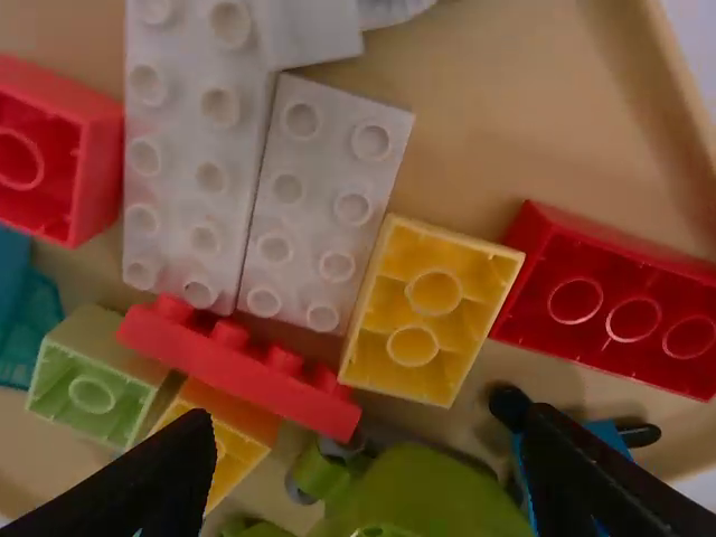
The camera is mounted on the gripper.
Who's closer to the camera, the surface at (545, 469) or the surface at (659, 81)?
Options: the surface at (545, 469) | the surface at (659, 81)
the surface at (545, 469)
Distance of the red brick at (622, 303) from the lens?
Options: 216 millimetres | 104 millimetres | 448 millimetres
104 millimetres
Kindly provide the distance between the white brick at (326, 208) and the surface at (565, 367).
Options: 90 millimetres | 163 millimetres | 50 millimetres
90 millimetres
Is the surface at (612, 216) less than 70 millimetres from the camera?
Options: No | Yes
No
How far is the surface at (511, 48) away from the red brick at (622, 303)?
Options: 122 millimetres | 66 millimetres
66 millimetres
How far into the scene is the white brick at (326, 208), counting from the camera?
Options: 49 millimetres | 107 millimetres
107 millimetres
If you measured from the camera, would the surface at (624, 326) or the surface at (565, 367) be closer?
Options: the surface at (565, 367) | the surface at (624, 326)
the surface at (624, 326)
